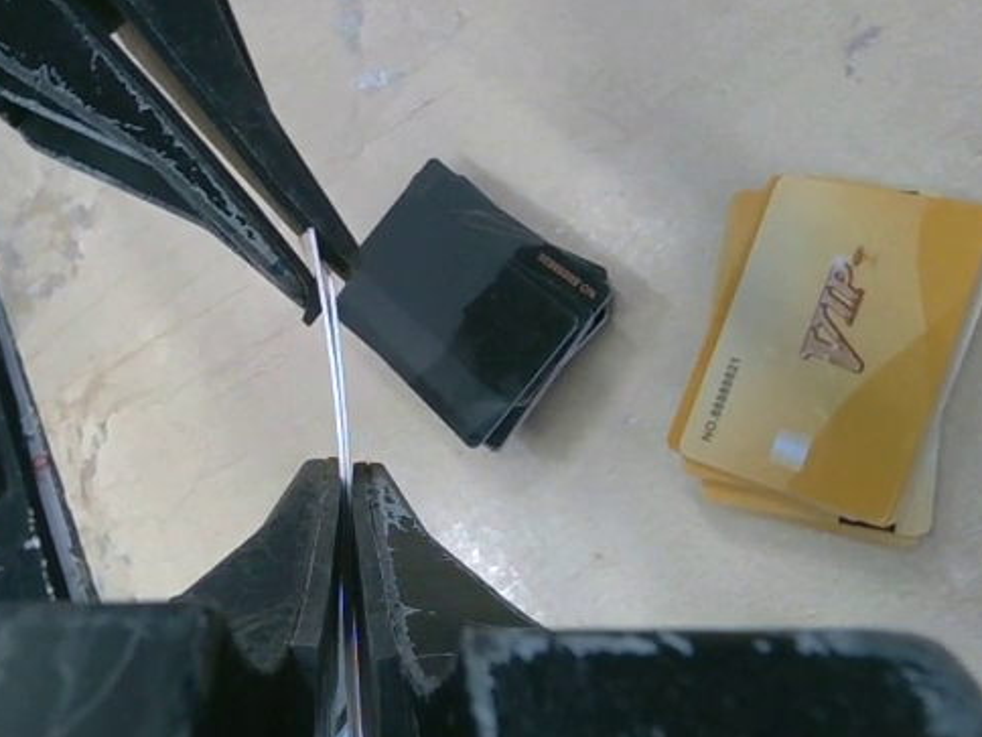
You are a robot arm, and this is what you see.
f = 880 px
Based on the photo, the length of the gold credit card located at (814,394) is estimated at 3.4 inches.
